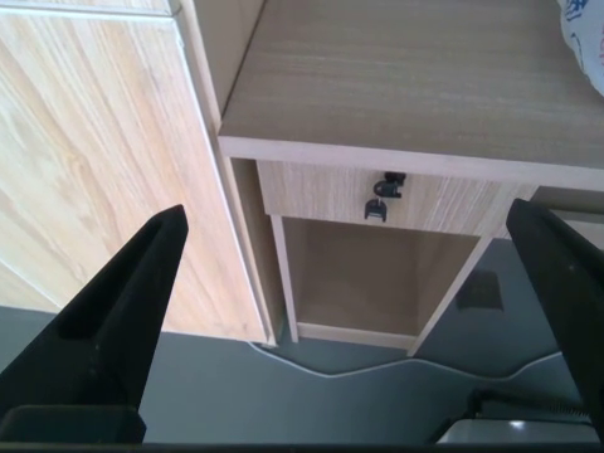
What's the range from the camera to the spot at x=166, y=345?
approximately 1.005 m
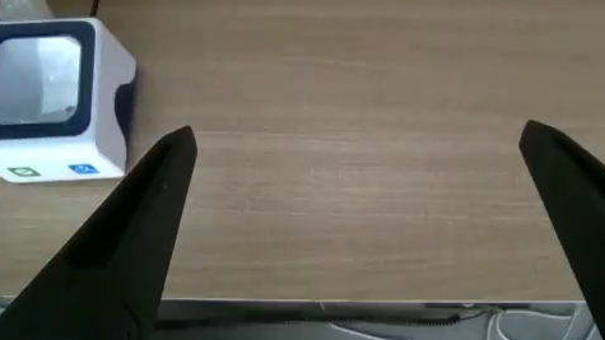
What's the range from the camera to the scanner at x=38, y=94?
approximately 0.305 m
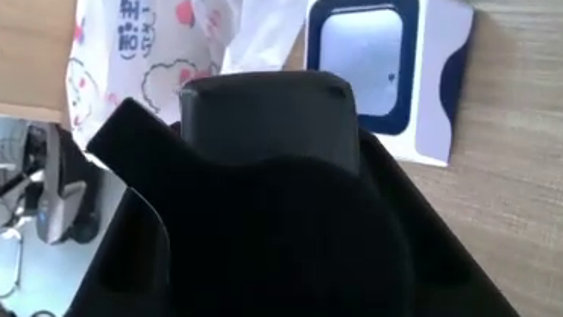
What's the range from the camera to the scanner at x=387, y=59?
approximately 0.323 m
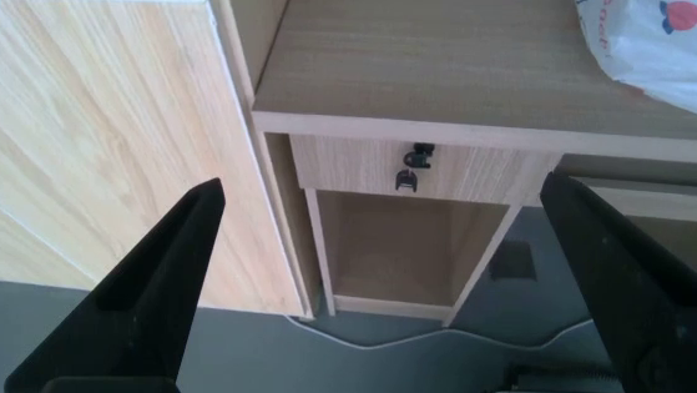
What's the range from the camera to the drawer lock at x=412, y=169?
approximately 0.473 m
